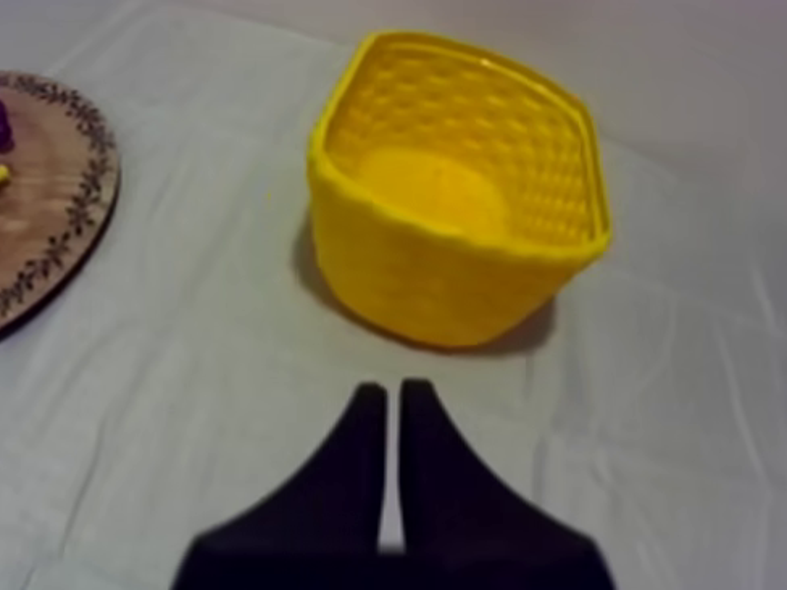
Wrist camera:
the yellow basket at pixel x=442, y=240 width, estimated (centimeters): 16.3
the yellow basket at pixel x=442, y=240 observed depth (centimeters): 30.8
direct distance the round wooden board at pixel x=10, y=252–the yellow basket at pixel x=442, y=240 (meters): 0.277
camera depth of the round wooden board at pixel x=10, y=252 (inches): 13.5
